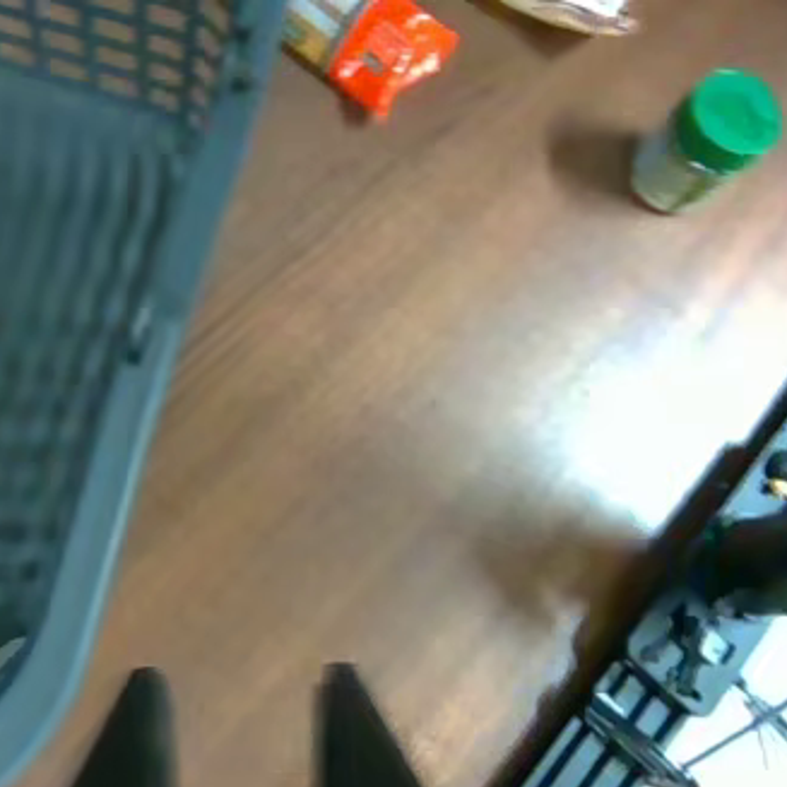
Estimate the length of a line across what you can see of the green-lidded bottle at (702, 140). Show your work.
Real span ~ 5.9 cm
Opposite edges: (677, 108), (730, 176)
Span in pixels = sqrt((730 - 677)**2 + (176 - 108)**2) = 86 px
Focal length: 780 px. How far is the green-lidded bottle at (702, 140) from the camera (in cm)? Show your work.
Depth = focal length * real span / span in pixels = 780 * 5.9 / 86 = 53.5 cm
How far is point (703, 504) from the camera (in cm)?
54.6
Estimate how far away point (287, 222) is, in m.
0.561
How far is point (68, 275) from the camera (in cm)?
50.5
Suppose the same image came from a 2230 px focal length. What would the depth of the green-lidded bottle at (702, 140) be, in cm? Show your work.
Depth = focal length * real span / span in pixels = 2230 * 5.9 / 86 = 153.0 cm
